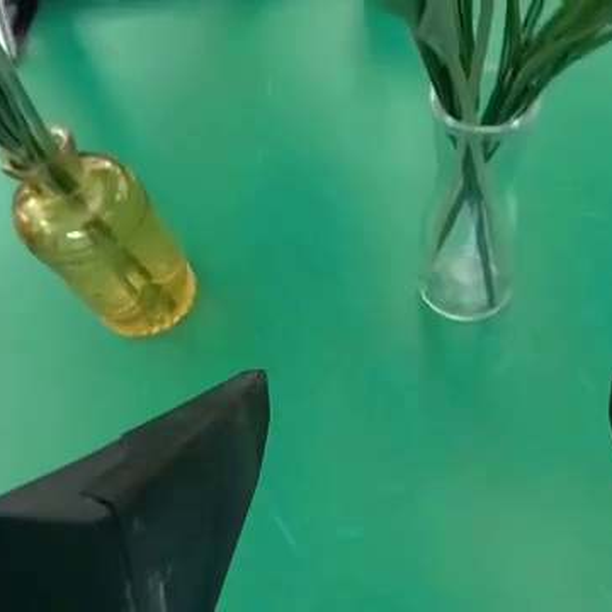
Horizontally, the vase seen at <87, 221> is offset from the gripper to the left.
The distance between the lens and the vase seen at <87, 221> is 27.5 cm.
